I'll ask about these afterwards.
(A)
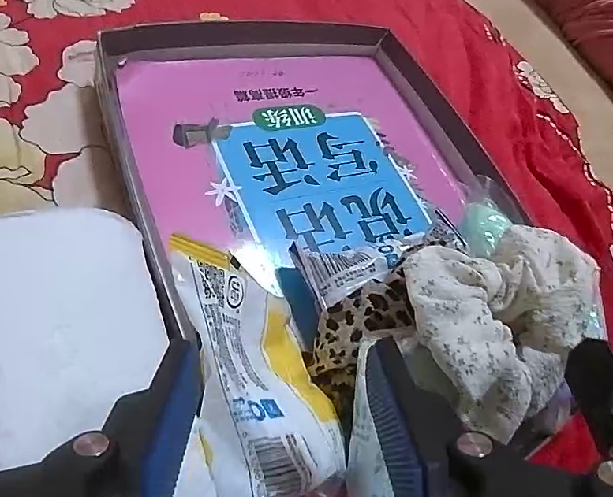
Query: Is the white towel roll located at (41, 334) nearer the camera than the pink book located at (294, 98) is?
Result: yes
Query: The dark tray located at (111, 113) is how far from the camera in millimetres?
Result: 224 millimeters
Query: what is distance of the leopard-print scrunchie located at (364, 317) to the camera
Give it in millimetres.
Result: 198 millimeters
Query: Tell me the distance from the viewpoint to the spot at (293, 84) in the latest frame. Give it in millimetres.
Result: 320 millimeters
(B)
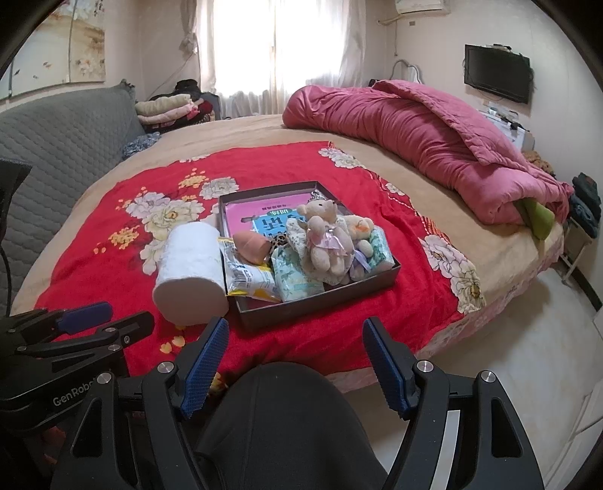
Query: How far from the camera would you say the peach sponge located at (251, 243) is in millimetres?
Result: 295 millimeters
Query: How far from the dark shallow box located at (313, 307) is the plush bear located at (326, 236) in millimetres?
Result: 88 millimeters
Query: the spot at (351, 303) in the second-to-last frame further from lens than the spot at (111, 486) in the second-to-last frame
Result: yes
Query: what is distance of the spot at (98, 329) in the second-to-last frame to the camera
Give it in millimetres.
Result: 137 millimeters
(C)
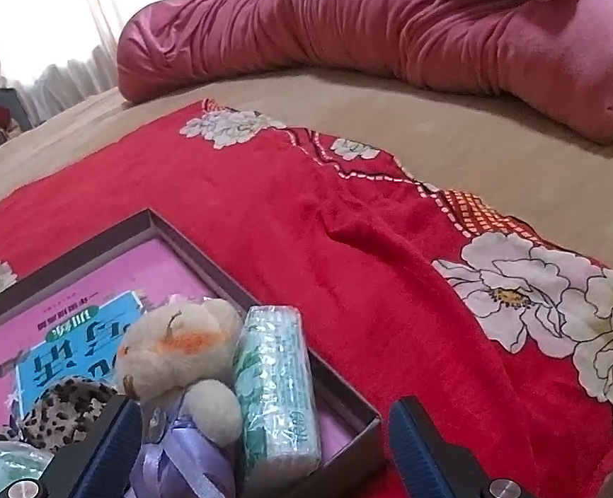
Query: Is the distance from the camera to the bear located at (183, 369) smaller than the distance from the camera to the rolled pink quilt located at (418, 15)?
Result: yes
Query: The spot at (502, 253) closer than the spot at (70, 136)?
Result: yes
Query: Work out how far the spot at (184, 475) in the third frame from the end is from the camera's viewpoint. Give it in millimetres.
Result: 128 millimeters
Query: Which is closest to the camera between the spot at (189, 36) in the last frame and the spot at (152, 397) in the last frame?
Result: the spot at (152, 397) in the last frame
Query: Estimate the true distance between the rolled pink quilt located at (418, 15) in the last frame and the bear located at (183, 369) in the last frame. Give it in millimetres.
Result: 536 millimeters
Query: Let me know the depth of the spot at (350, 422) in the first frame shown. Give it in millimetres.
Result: 186 millimeters
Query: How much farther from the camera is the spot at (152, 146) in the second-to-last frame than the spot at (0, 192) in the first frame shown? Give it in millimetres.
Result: 940 millimeters
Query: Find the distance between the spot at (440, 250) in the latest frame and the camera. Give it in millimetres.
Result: 288 millimeters
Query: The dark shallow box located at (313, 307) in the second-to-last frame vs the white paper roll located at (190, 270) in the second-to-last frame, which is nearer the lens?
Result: the white paper roll
